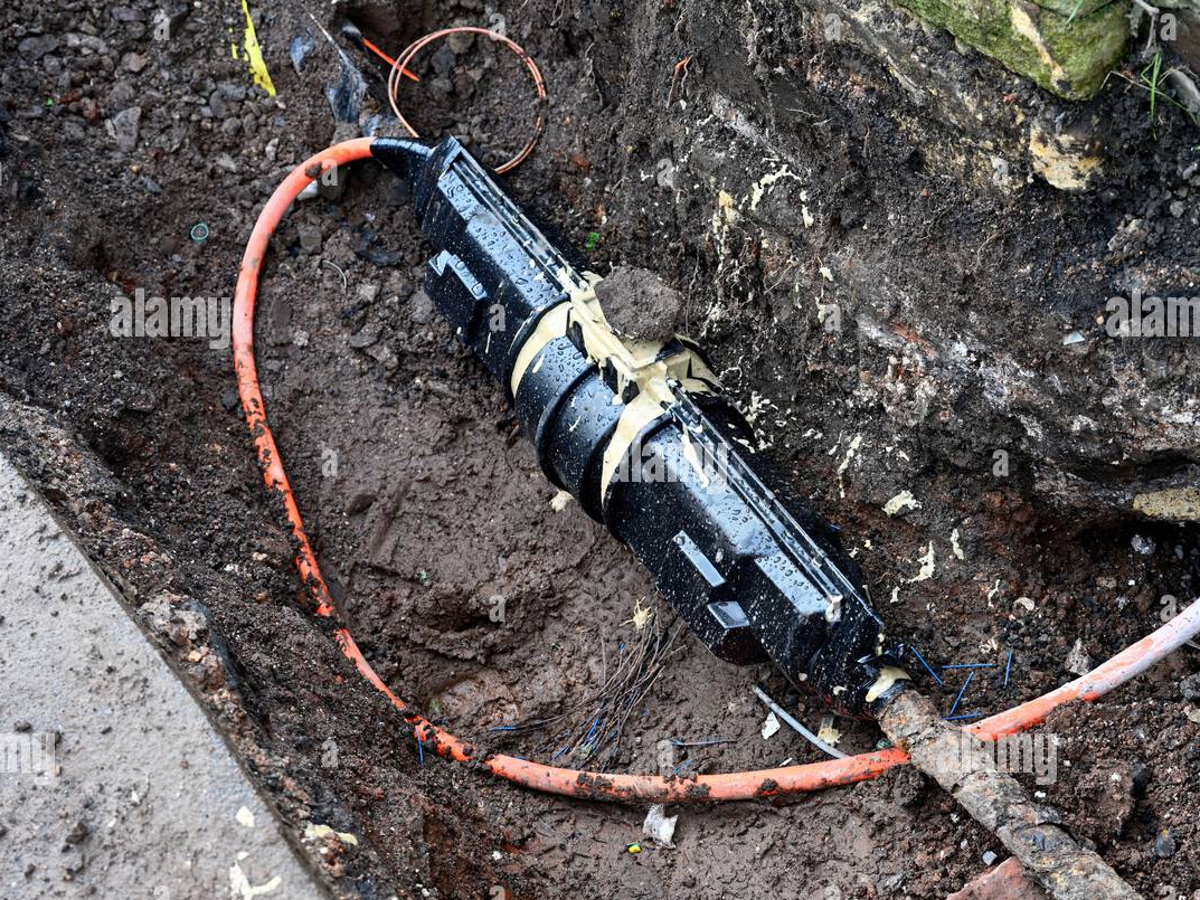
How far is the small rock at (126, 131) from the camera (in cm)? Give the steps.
Edge pixels: (130, 107), (124, 151)
Actual span ~ 14.0 cm
Span in pixels = sqrt((130 - 124)**2 + (151 - 107)**2) = 44 px
Focal length ~ 1280 px
Depth = focal length * actual span / span in pixels = 1280 * 14.0 / 44 = 407.3 cm
